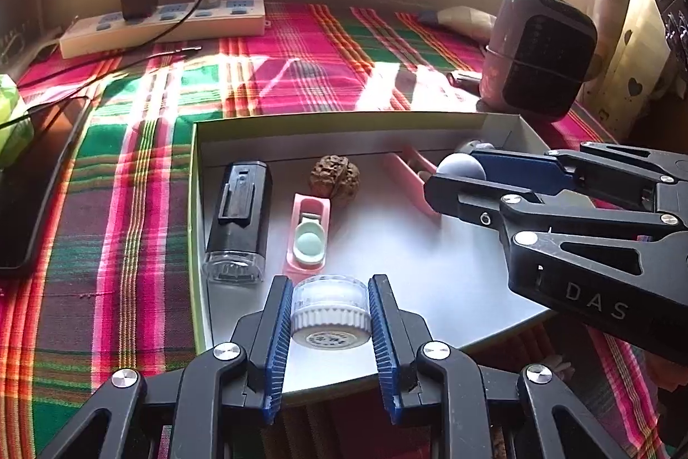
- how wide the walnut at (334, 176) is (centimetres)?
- Approximately 2.7 cm.
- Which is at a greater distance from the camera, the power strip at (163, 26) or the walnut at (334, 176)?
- The power strip.
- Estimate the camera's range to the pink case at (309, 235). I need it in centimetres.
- Approximately 15.2 cm.
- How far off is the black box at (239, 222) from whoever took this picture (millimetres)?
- Approximately 151 mm.
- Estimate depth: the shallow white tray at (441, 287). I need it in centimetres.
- Approximately 16.8 cm.
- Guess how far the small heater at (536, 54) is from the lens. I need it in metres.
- Approximately 0.251 m.
